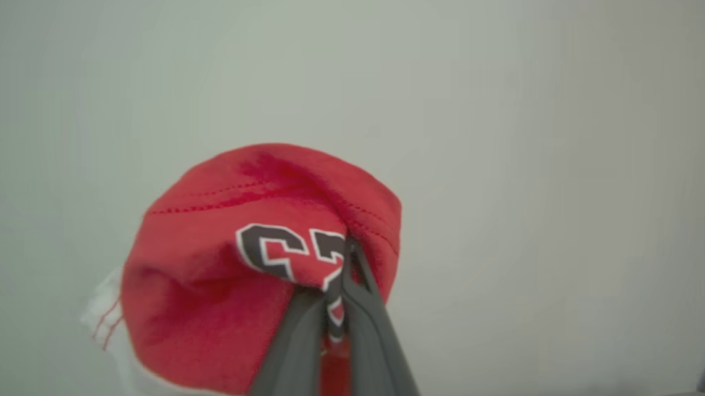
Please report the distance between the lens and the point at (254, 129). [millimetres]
345

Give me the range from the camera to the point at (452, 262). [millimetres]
423

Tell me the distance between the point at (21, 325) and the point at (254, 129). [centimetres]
35.7

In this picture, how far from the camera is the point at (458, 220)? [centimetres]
41.6

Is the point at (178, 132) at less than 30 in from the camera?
Yes.

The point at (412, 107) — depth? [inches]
15.0

